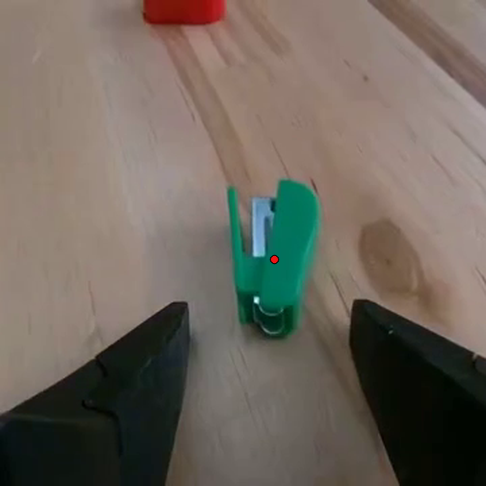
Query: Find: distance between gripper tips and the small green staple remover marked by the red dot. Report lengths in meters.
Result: 0.016 meters.
